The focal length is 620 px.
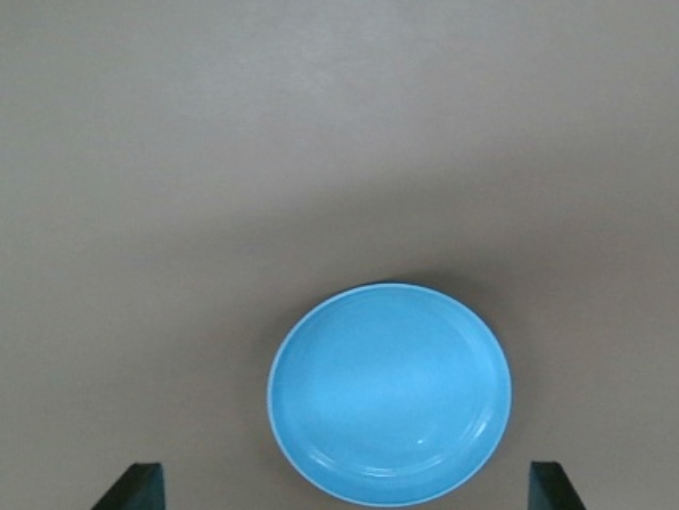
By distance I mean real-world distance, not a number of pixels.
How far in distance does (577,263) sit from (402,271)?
0.146 m

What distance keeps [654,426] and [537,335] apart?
140 millimetres

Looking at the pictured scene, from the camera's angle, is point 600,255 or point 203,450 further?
point 203,450

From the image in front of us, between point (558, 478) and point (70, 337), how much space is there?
1.546 feet

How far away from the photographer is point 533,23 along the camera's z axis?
0.456 m

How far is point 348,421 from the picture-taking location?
20.81 inches

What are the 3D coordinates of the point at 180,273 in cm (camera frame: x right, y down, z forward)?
(-12.7, 1.5, 50.8)

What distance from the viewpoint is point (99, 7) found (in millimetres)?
463

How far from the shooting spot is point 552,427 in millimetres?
531

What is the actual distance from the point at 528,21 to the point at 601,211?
0.530ft

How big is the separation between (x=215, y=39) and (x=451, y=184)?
0.211 metres

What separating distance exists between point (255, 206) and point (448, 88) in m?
0.177

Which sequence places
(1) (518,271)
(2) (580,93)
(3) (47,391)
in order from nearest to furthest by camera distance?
(2) (580,93), (1) (518,271), (3) (47,391)

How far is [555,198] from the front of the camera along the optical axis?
48.6 cm

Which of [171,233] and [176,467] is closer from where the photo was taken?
[171,233]

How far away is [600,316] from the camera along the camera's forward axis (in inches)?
19.95

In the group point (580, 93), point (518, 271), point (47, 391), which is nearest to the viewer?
point (580, 93)

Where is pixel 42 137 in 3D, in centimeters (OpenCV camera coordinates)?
(-22.6, -9.0, 48.6)

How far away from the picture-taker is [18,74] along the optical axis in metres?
0.476

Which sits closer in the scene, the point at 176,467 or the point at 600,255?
the point at 600,255

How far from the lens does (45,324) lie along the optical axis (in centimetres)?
52.1

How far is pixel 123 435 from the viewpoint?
0.541 meters

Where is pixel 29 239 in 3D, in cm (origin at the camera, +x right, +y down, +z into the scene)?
(-24.4, -1.2, 50.5)
